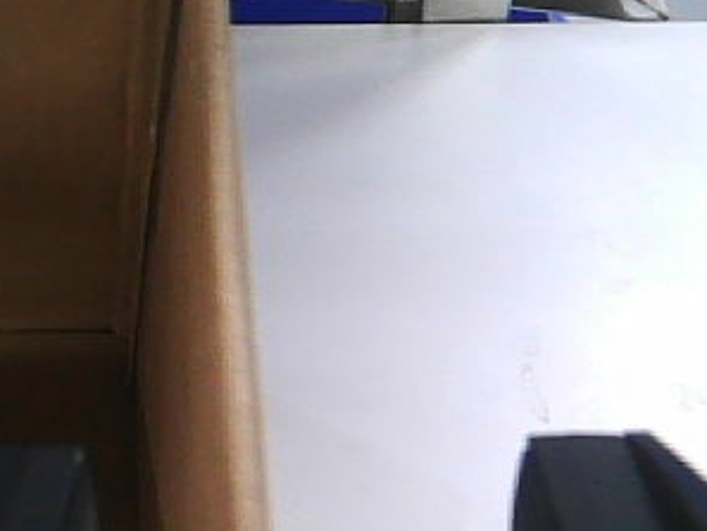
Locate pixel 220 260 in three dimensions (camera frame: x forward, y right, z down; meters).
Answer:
(0.237, -0.027, -0.001)

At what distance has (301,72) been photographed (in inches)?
24.09

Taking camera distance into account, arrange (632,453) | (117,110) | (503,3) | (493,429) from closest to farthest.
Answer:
1. (632,453)
2. (117,110)
3. (493,429)
4. (503,3)

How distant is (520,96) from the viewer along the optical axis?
60.9 cm

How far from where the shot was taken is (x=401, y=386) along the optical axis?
512 mm

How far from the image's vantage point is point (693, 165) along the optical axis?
58.9 centimetres

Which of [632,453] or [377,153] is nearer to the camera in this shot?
[632,453]

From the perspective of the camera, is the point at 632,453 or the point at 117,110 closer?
the point at 632,453

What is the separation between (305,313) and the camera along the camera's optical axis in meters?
0.529

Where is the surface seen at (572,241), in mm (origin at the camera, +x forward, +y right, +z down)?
(559, 103, -12)

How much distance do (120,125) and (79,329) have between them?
122mm

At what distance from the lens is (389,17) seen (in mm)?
643

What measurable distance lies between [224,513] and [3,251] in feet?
0.807

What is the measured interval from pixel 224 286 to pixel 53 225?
0.201 meters

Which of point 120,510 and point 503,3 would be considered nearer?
point 120,510

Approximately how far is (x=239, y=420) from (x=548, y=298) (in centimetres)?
34.9

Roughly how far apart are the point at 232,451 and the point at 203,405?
0.110ft

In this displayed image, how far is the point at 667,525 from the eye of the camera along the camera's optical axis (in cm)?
9.9

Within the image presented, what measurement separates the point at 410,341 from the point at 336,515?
0.088 m

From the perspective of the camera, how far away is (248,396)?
211 millimetres

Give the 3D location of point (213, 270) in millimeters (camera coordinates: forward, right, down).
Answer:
(240, -29, 1)

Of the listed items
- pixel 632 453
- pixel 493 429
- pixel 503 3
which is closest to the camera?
pixel 632 453

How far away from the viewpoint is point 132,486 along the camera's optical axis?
0.431 meters
